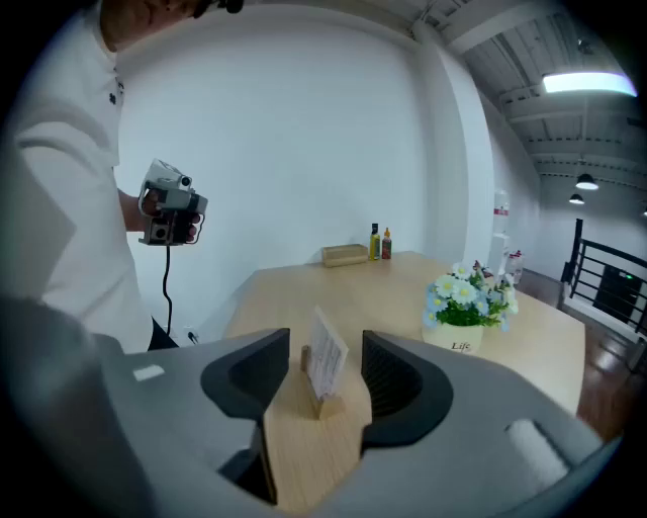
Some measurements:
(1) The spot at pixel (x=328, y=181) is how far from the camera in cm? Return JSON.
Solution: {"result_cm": 76.4}
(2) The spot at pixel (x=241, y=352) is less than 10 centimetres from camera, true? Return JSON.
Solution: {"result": true}
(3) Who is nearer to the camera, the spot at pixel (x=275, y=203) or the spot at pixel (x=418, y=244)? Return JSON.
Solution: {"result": "spot at pixel (x=275, y=203)"}
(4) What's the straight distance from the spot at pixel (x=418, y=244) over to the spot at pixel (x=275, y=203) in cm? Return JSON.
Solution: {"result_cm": 97.9}
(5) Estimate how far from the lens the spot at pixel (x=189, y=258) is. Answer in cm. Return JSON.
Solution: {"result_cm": 68.0}
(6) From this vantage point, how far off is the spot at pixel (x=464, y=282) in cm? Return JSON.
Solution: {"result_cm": 18.1}
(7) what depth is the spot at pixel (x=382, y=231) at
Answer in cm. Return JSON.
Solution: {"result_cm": 90.9}
